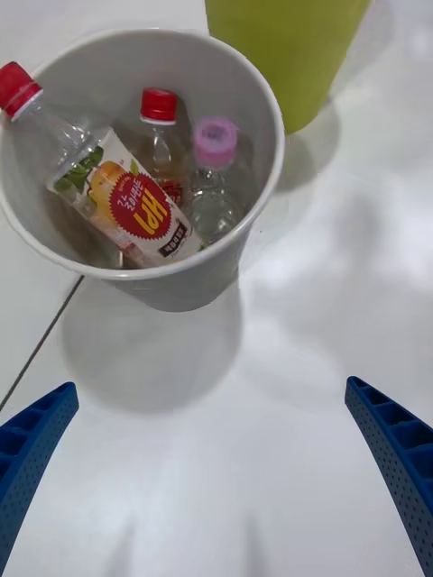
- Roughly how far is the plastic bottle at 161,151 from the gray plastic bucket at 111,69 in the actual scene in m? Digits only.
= 0.074
